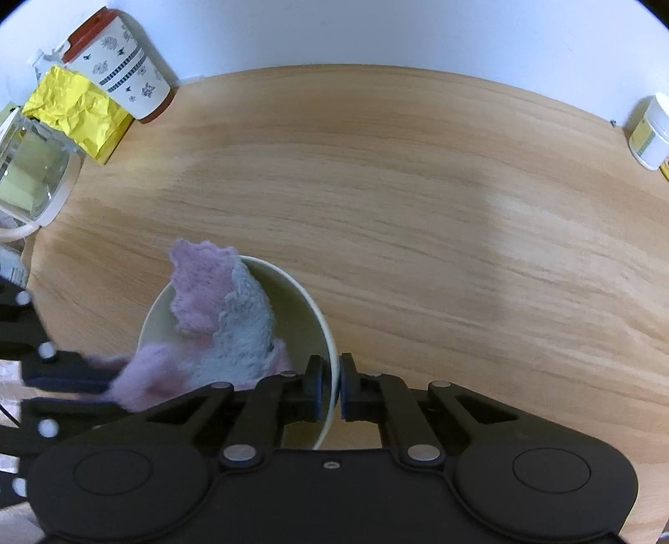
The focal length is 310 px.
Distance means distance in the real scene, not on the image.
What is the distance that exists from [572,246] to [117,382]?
26.8 centimetres

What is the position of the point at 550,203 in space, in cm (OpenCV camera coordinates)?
(15.5, -6.1, 17.6)

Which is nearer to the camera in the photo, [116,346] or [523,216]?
[523,216]

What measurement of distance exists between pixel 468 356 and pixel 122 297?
290 mm

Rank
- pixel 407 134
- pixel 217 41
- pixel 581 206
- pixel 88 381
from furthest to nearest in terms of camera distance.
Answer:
pixel 217 41 > pixel 407 134 > pixel 581 206 > pixel 88 381

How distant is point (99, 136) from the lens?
305 mm

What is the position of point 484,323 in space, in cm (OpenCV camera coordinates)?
(9.1, 2.0, 16.9)

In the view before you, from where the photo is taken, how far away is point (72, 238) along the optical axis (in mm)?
306

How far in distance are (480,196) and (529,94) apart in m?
0.141

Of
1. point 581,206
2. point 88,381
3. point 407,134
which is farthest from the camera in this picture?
point 407,134

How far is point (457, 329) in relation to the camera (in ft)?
0.567

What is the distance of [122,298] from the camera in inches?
9.69

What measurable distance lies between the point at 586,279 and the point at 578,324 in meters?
0.032

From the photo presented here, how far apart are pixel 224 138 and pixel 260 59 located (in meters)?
0.116

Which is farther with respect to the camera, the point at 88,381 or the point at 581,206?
the point at 581,206

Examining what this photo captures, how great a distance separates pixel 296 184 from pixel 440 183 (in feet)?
0.352

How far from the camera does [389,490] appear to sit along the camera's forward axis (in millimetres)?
46

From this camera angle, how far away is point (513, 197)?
18.5 centimetres

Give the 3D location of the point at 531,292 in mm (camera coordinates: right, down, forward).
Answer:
(124, 2, 166)

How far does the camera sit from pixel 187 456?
0.167 feet

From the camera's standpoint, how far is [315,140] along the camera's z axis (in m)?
0.238

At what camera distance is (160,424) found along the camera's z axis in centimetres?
6.0
